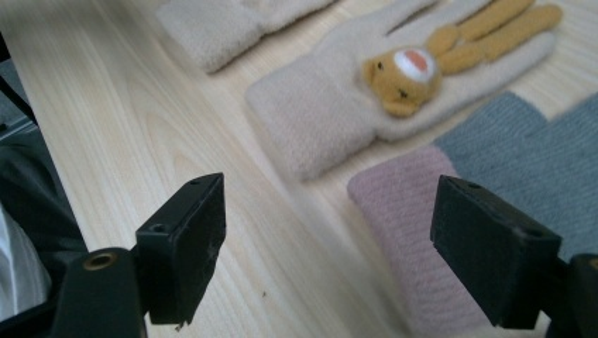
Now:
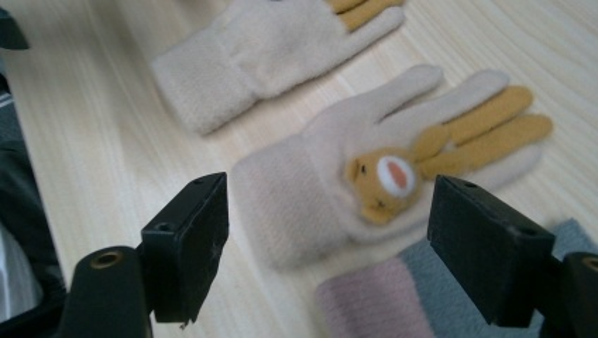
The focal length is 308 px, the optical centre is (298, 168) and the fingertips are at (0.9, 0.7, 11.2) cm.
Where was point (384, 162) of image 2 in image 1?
[400, 52]
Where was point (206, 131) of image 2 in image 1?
[215, 67]
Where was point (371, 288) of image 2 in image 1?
[408, 170]
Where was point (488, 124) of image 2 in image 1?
[497, 20]
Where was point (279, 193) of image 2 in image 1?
[297, 101]
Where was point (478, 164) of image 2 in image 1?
[494, 53]
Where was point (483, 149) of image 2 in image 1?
[496, 41]
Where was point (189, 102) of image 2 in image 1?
[195, 37]
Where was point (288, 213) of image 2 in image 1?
[309, 116]
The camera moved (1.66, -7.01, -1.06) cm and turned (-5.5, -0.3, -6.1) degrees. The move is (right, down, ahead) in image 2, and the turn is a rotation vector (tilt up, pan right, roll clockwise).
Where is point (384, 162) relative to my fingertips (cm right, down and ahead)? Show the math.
In image 1: (400, 52)
Lens distortion: small
Corrected for the turn = (400, 52) rotated by (5.5, 0.3, 6.1) degrees = (420, 29)
Parallax in y = 29 − 162 = -133 px
Pixels from centre = 29 − 168 = -139 px
Depth = (focal length × move down − pixels from centre × move ahead) ÷ parallax = (308 × (-7.01) − (-139) × (-1.06)) ÷ (-133) = (-2159.08 − 147.34) ÷ (-133) = -2306.42 ÷ (-133) = 17.3 cm
Right of the camera = (x − centre x) × depth ÷ focal length = (384 − 298) × 17.3 ÷ 308 = 4.8 cm
Down from the camera = (y − centre y) × depth ÷ focal length = (162 − 168) × 17.3 ÷ 308 = -0.3 cm
Offset = (right, down, depth) − fingertips = (4.8, -0.3, 17.3) − (0.9, 0.7, 11.2) = (3.9, -1.0, 6.1) cm
Is that point where the fingertips would close? no
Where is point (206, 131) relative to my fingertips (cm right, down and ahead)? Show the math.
In image 1: (215, 67)
Lens distortion: small
Corrected for the turn = (215, 67) rotated by (5.5, 0.3, 6.1) degrees = (227, 25)
Parallax in y = 25 − 131 = -106 px
Pixels from centre = 25 − 168 = -143 px
Depth = (focal length × move down − pixels from centre × move ahead) ÷ parallax = (308 × (-7.01) − (-143) × (-1.06)) ÷ (-106) = (-2159.08 − 151.58) ÷ (-106) = -2310.66 ÷ (-106) = 21.8 cm
Right of the camera = (x − centre x) × depth ÷ focal length = (206 − 298) × 21.8 ÷ 308 = -6.5 cm
Down from the camera = (y − centre y) × depth ÷ focal length = (131 − 168) × 21.8 ÷ 308 = -2.6 cm
Offset = (right, down, depth) − fingertips = (-6.5, -2.6, 21.8) − (0.9, 0.7, 11.2) = (-7.4, -3.3, 10.6) cm
Is that point where the fingertips would close? no
